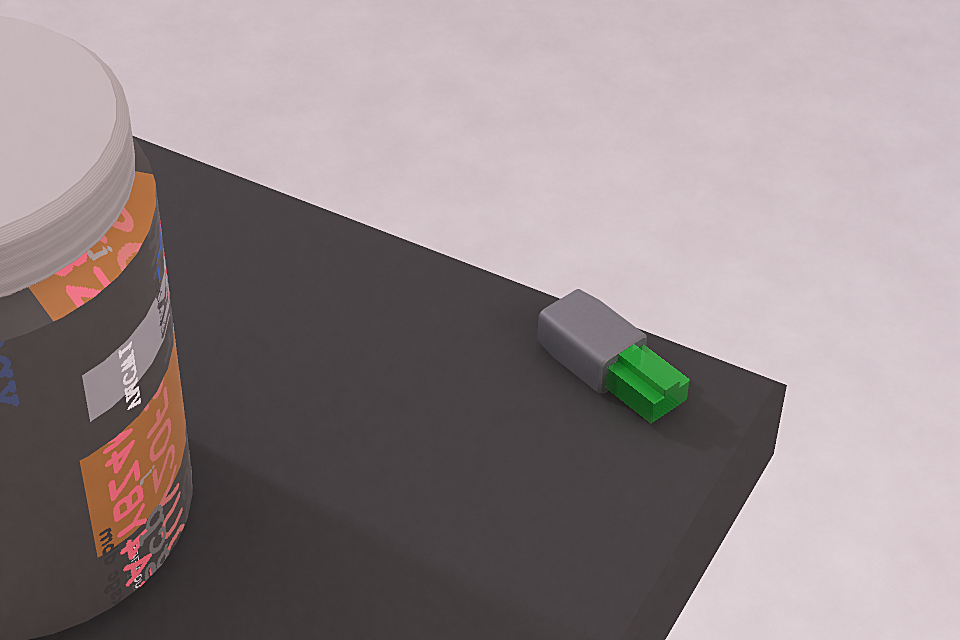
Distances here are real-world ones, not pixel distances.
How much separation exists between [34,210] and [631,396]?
159mm

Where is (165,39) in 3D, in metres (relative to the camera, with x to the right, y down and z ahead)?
(-0.314, -0.280, 1.894)

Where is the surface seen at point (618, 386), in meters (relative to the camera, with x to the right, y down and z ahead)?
(0.031, 0.015, 0.428)

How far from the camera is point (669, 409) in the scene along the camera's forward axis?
42.7 centimetres

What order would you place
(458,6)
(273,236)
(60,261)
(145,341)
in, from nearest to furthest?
1. (60,261)
2. (145,341)
3. (273,236)
4. (458,6)

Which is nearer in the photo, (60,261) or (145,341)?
(60,261)

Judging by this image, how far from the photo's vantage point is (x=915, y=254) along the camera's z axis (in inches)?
66.32

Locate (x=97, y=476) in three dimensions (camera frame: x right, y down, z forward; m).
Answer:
(-0.072, 0.029, 0.355)

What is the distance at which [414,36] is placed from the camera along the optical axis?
1907 mm

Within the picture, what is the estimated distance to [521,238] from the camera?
1.689m

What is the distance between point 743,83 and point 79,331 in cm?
158.4

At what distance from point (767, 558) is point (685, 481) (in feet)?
3.411

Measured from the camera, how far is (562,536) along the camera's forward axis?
40.4cm

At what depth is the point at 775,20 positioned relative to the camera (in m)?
1.941

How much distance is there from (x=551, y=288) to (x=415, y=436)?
1.222 metres

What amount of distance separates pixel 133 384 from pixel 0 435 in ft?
0.091

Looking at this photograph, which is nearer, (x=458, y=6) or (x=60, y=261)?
(x=60, y=261)

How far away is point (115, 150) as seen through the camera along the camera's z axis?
1.079 feet

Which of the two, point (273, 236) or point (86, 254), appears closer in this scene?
point (86, 254)

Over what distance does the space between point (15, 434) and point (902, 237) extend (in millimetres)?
1444

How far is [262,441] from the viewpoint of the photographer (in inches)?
16.62

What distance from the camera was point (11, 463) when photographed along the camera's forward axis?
34.0 cm

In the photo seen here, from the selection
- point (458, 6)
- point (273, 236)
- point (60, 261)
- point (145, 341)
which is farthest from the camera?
point (458, 6)
